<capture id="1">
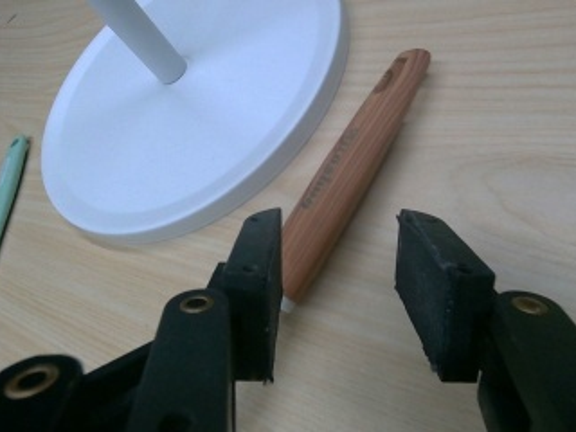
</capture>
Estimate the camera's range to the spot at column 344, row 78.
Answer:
Estimated at 7.5 inches.
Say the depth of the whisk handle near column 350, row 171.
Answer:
5.8 inches or so.
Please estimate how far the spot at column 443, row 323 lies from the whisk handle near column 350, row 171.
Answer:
That's roughly 3.3 inches.
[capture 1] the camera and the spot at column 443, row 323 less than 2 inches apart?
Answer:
no
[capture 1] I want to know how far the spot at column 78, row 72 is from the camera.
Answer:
11.1 inches from the camera.
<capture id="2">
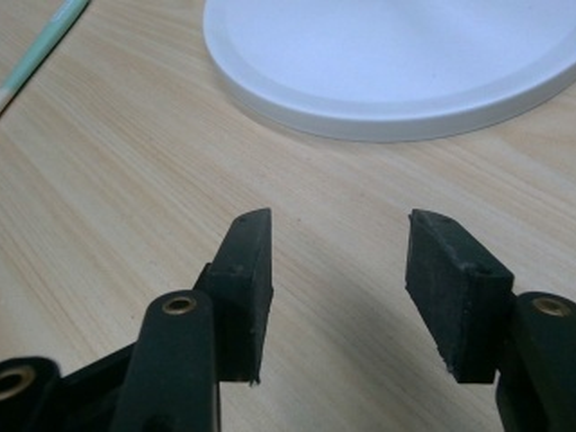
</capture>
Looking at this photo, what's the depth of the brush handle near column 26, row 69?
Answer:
9.5 inches or so.
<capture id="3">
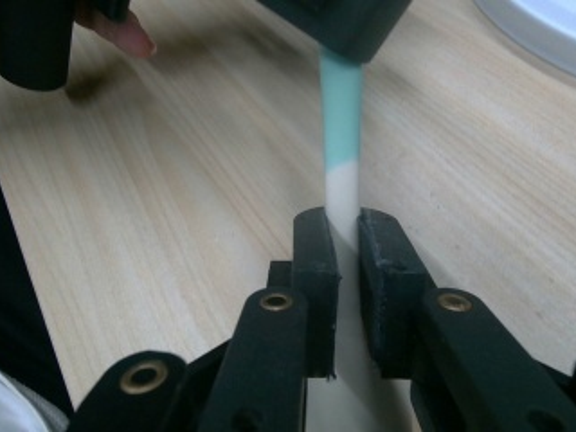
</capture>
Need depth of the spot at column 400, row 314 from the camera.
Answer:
It's roughly 2.8 inches from the lens.
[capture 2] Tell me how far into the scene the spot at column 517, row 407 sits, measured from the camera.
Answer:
2.5 inches, roughly.
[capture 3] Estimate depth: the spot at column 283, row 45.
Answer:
Looks like 6.7 inches.
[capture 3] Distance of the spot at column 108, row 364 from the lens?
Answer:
4.9 inches, roughly.
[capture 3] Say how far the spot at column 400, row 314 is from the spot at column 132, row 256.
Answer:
~4.0 inches
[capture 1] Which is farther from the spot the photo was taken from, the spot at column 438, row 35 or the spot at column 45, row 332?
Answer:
The spot at column 45, row 332 is further.
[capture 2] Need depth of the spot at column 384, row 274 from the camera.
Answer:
The depth is 5.3 inches.
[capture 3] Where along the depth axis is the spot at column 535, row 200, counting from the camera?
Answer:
4.5 inches or so.
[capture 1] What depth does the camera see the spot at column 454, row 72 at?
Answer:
6.5 inches from the camera.
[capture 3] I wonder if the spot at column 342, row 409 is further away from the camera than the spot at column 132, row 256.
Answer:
no
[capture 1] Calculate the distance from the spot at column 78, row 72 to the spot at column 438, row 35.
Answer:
About 9.5 inches.
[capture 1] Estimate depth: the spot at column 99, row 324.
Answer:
The camera is 7.6 inches from the spot at column 99, row 324.
